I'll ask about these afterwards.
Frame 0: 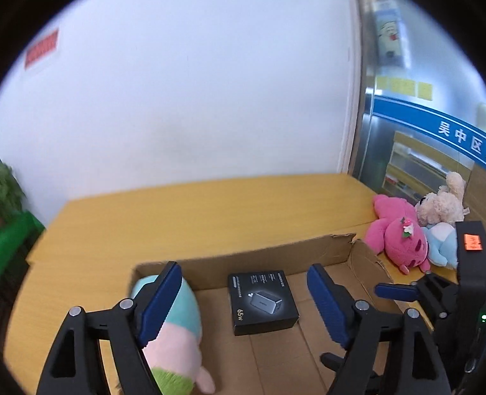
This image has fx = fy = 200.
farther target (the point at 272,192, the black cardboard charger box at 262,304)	the point at 272,192
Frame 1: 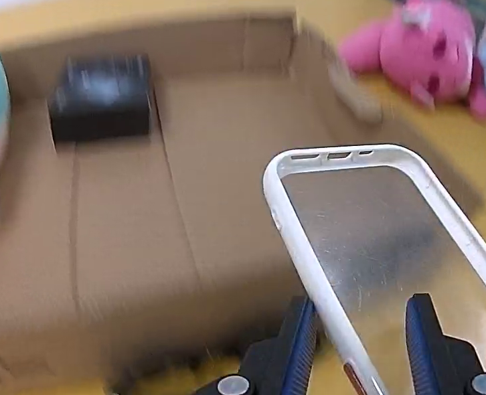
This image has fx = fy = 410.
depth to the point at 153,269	10.9 inches
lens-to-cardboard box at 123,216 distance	12.3 inches
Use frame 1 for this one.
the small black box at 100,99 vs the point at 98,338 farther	the small black box at 100,99
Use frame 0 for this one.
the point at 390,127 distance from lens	25.6 inches
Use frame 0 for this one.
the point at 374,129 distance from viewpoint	29.7 inches
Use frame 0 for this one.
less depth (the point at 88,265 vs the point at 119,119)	the point at 88,265
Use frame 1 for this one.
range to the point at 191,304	7.3 inches
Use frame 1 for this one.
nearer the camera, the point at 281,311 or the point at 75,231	the point at 281,311
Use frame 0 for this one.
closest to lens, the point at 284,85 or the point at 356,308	the point at 356,308
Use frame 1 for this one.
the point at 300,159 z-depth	6.1 inches
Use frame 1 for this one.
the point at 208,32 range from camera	17.4 inches
